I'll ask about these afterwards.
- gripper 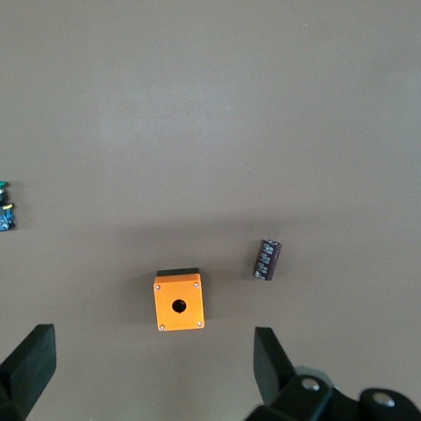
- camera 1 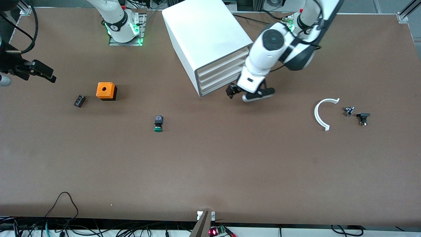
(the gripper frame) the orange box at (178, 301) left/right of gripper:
Right
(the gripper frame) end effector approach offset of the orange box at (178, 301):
0.350m
